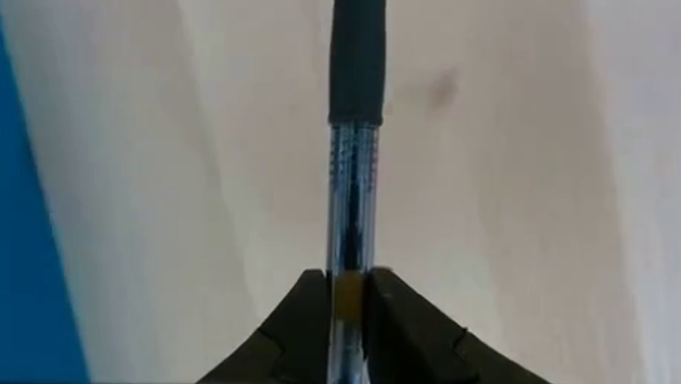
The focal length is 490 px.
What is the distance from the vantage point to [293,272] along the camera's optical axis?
0.639ft

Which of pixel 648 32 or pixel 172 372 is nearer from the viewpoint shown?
pixel 648 32

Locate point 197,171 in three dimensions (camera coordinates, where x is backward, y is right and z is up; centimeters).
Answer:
(-19.4, -5.8, 0.8)

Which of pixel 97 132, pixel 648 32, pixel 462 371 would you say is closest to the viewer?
pixel 462 371

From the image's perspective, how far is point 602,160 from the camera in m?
0.181

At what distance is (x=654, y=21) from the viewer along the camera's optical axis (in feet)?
0.575

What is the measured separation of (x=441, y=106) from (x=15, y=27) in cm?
17.8

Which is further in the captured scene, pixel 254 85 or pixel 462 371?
pixel 254 85

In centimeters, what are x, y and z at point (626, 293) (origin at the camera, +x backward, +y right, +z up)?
(-18.4, 10.5, -3.8)

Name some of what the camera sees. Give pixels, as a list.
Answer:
- clear pen [350,192]

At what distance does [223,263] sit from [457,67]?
11.9 centimetres

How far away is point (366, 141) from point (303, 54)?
0.317ft

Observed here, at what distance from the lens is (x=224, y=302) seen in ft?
0.650

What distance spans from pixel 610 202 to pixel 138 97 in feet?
0.608

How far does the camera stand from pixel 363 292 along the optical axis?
0.099 metres

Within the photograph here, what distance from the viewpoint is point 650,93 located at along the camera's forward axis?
0.582ft

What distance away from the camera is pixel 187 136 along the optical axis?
0.633ft

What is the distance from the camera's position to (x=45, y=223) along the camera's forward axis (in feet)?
0.639
